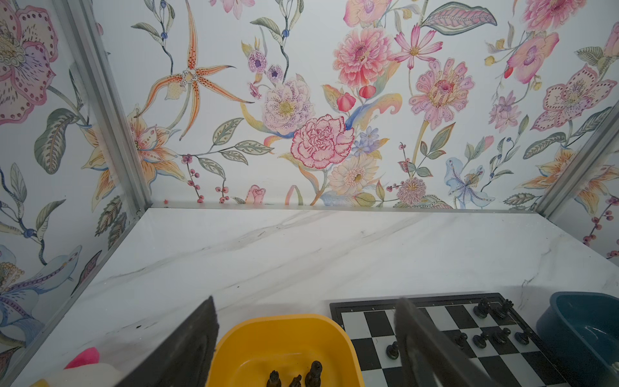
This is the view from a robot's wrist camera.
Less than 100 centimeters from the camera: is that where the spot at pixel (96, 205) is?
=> yes
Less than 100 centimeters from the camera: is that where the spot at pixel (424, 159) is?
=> yes
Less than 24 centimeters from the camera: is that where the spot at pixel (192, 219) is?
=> no
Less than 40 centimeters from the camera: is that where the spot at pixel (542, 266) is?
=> no
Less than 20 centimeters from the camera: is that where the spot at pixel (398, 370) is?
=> no
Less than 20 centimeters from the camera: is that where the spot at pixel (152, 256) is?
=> no
